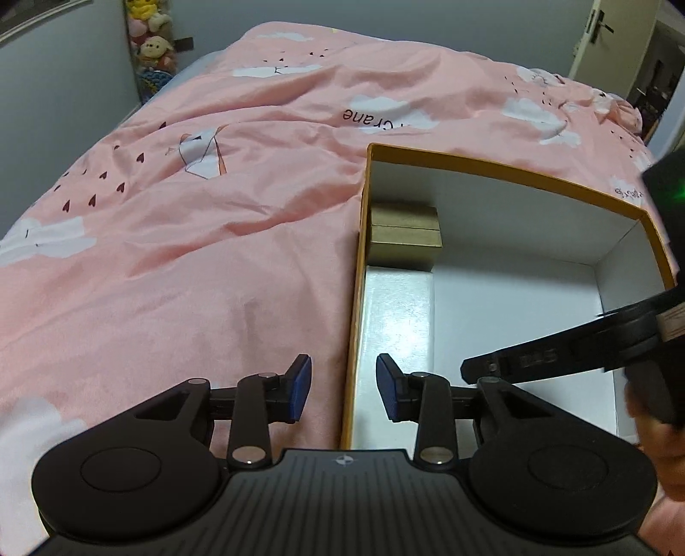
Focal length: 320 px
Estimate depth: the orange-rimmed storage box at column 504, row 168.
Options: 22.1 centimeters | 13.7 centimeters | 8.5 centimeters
22.1 centimeters
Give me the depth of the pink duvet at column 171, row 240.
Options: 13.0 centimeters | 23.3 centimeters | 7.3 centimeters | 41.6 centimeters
23.3 centimeters
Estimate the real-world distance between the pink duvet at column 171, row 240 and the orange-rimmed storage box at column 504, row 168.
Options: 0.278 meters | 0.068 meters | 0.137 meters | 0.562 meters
0.278 meters
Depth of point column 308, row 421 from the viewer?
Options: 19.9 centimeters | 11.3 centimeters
19.9 centimeters
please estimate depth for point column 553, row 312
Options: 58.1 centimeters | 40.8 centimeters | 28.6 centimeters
28.6 centimeters
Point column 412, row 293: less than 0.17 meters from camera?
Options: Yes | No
No
